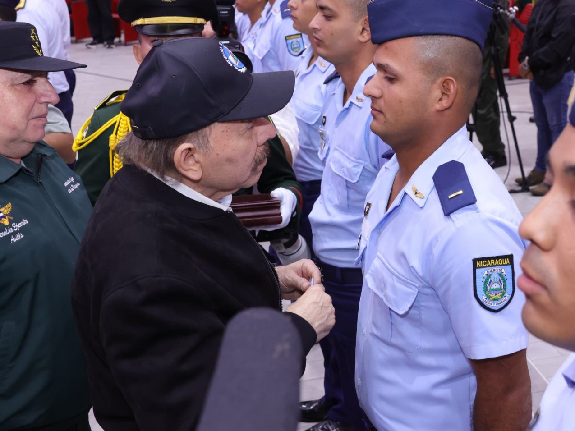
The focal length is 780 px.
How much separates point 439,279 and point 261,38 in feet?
12.0

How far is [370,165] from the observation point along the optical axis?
8.86ft

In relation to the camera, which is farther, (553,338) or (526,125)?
(526,125)

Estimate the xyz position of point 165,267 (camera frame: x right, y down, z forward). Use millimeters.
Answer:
(-215, 91, 1474)

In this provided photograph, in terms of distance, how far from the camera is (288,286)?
1988 mm

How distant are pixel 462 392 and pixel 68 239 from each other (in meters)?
1.01

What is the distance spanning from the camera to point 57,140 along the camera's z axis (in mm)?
3136

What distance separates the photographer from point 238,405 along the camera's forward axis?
437mm

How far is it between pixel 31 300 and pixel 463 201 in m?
1.01

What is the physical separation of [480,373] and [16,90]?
130 cm

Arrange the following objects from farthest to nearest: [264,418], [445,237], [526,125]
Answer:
1. [526,125]
2. [445,237]
3. [264,418]

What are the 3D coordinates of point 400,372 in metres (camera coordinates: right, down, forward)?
(0.25, 0.35, 1.76)

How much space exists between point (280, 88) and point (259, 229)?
570mm

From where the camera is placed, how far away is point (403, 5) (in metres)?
1.92

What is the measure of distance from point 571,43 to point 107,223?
461cm

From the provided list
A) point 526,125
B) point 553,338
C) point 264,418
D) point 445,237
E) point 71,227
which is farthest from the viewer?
point 526,125

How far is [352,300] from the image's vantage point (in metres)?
2.75

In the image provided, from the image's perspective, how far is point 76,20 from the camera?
14035mm

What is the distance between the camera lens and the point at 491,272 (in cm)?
154

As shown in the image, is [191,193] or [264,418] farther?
[191,193]

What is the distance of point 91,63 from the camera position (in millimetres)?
11556

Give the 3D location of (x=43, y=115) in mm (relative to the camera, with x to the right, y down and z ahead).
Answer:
(-599, -252, 2039)

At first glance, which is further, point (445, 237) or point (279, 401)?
point (445, 237)
